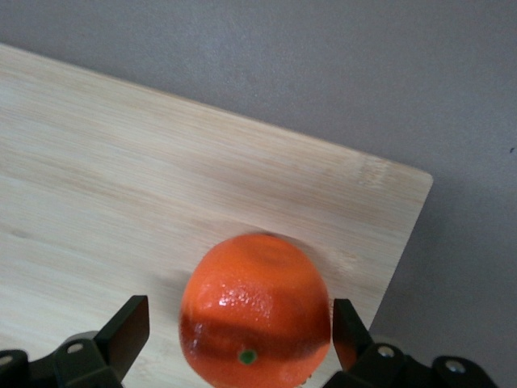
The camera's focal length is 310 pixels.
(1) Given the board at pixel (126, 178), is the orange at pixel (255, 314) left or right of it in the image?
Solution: right
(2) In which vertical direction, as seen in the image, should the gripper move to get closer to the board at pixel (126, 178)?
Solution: up
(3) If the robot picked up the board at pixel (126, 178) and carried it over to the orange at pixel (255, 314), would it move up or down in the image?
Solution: down
